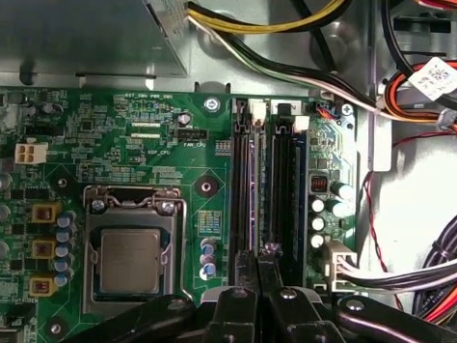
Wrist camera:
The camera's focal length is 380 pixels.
**Question:** depth of the silver processor
Use a full sentence.
**Answer:** The scene depth at the silver processor is 19.4 cm.

**Question:** Jaw opening for the silver processor? Use a full sentence.
**Answer:** From the image, the width of the silver processor is estimated at 3.2 cm.

